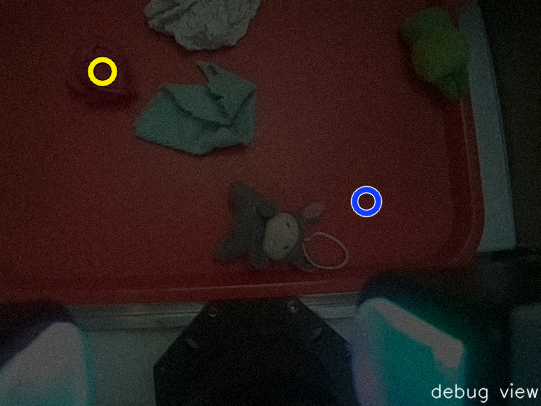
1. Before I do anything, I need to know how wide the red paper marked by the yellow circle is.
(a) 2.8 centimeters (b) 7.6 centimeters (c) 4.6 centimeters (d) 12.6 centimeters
(c) 4.6 centimeters
